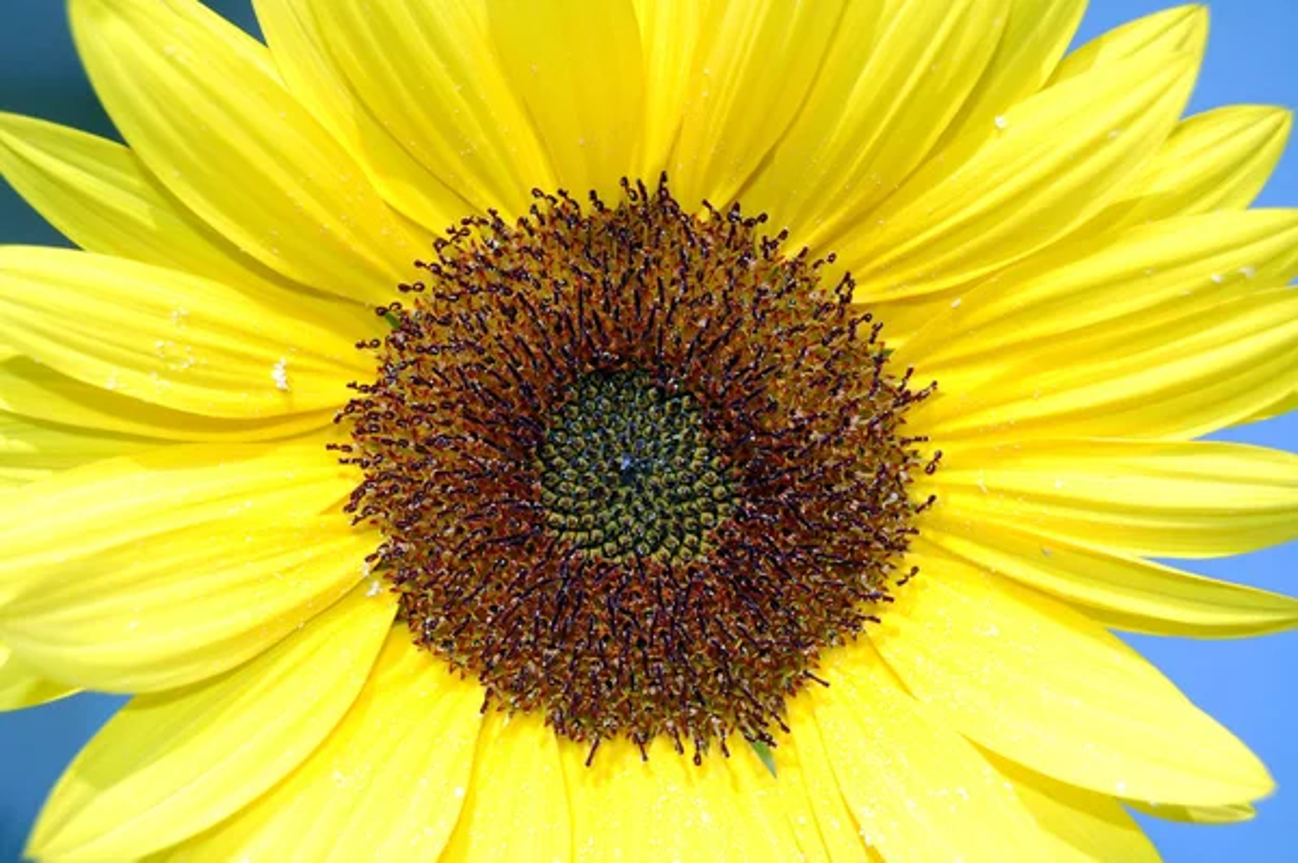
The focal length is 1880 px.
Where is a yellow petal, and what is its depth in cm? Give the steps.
Location: (1054, 691)
Edge pixels: (894, 604), (1262, 794)
Apparent size = √((1262 − 894)² + (794 − 604)²) = 414 px
True size ≈ 4.6 cm
Depth = focal length × true size / apparent size = 1880 × 4.6 / 414 = 20.9 cm
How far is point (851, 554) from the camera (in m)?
0.221
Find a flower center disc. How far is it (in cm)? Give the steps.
Location: (634, 468)
Edge pixels: (396, 303), (859, 628)
Apparent size = √((859 − 396)² + (628 − 303)²) = 566 px
True size ≈ 6.6 cm
Depth = focal length × true size / apparent size = 1880 × 6.6 / 566 = 21.9 cm
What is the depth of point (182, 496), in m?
0.204
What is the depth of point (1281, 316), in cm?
20.1
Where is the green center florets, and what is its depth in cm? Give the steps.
Location: (632, 470)
Edge pixels: (563, 405), (706, 541)
Apparent size = √((706 − 563)² + (541 − 405)²) = 197 px
True size ≈ 2.3 cm
Depth = focal length × true size / apparent size = 1880 × 2.3 / 197 = 21.9 cm
